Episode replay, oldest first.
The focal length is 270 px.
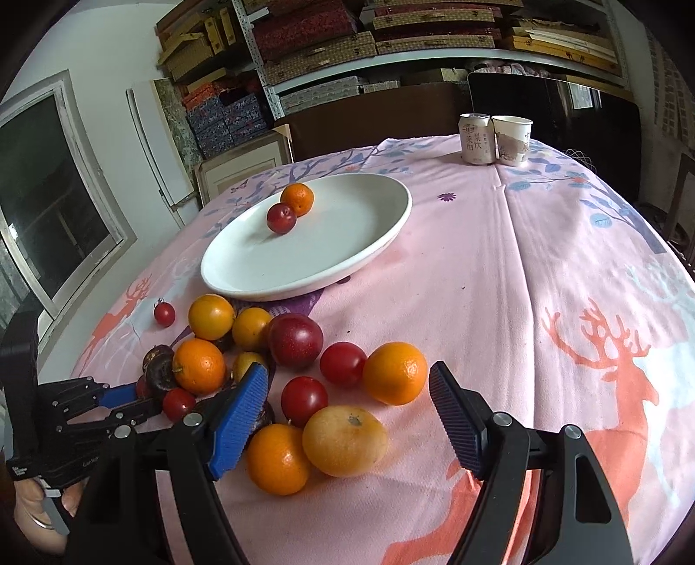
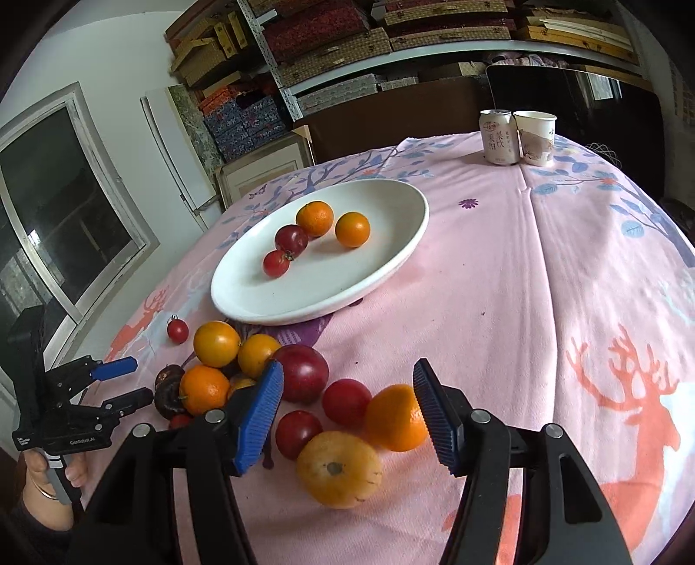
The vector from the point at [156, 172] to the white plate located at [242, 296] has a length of 137.3 centimeters.
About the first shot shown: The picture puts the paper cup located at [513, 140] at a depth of 32.2 centimeters.
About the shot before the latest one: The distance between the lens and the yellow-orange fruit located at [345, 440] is 10.9 centimeters.
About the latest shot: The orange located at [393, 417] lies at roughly 12.0 centimeters from the camera.
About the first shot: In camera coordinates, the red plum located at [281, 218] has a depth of 31.3 centimeters.
